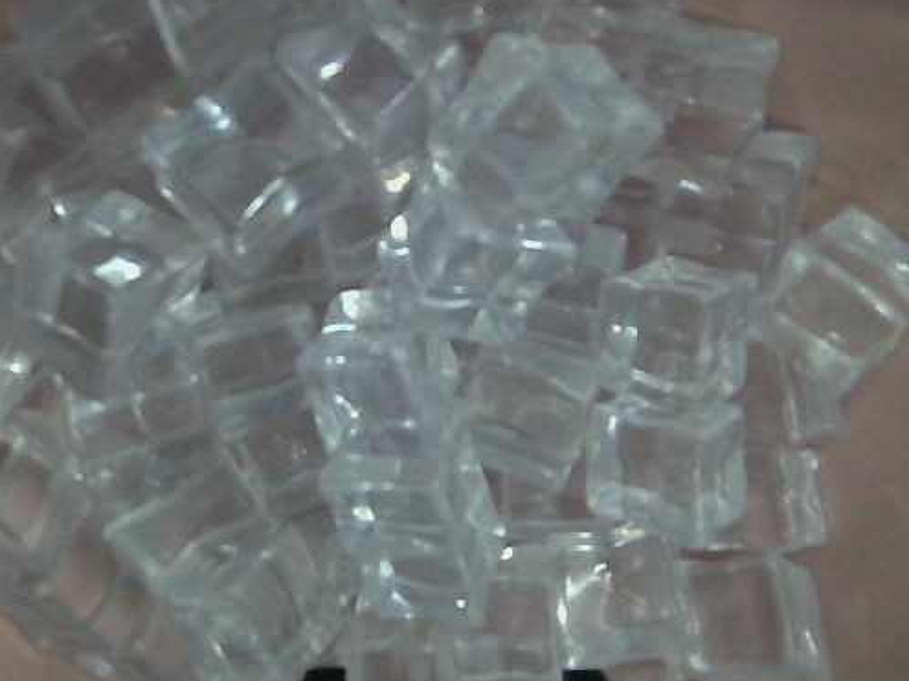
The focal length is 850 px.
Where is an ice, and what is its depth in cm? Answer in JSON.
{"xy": [757, 610], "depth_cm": 16.3}
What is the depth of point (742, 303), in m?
0.156
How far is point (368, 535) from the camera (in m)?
0.147
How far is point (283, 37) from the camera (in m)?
0.120
